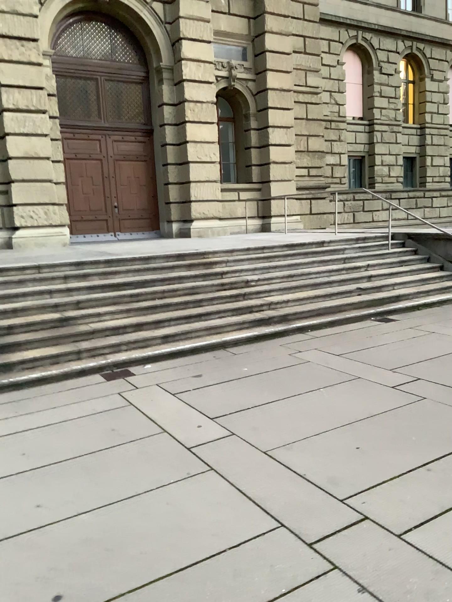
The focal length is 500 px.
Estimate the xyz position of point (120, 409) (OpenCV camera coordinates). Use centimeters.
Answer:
(-93, 102, 444)

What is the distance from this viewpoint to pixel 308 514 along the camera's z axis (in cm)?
268

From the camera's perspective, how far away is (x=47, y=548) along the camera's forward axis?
2541mm

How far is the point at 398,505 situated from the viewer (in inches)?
107

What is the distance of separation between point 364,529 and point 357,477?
1.72 feet

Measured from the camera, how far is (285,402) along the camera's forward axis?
14.4ft

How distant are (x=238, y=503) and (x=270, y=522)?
26 cm

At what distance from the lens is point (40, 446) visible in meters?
3.74

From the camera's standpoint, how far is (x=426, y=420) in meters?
3.84

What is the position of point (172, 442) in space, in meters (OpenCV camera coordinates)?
(-0.39, 1.09, 3.69)

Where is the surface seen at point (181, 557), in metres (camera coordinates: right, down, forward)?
(-0.21, 1.26, 2.40)

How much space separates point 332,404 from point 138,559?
7.61ft

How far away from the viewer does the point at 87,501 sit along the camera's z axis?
2945 millimetres

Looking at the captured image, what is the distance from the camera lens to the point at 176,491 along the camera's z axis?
2.99 m

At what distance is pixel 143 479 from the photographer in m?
3.15
